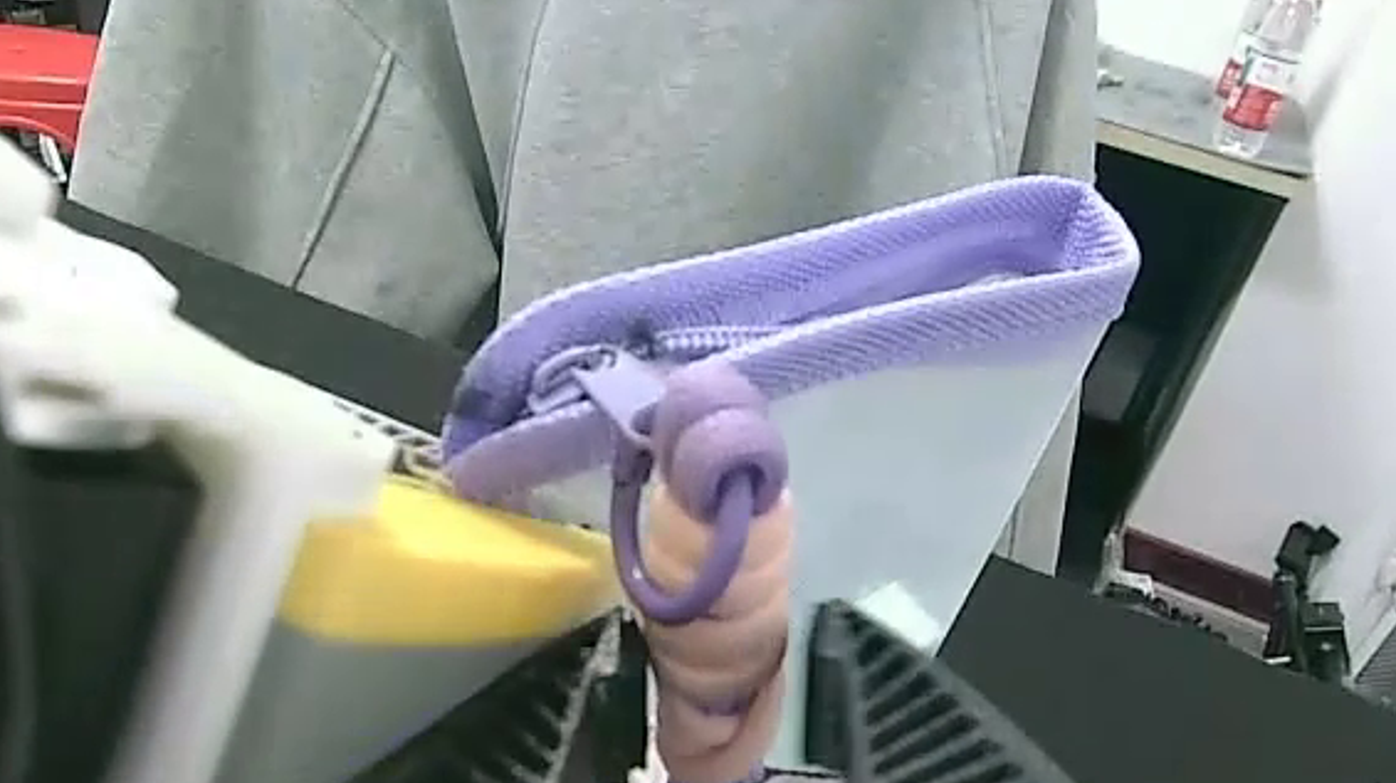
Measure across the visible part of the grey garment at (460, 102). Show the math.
Actual size ≈ 53.2 cm
Endpoints: (90, 102), (1093, 102)
Apparent size = 1093 − 90 = 1003 px
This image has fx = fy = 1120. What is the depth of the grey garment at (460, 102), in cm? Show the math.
Distance = focal length × actual size ÷ apparent size = 1120 × 53.2 ÷ 1003 = 59.4 cm
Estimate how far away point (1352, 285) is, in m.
1.540
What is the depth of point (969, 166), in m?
0.573
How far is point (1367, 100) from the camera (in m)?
1.481
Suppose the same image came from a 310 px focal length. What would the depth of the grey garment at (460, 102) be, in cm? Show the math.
Distance = focal length × actual size ÷ apparent size = 310 × 53.2 ÷ 1003 = 16.4 cm
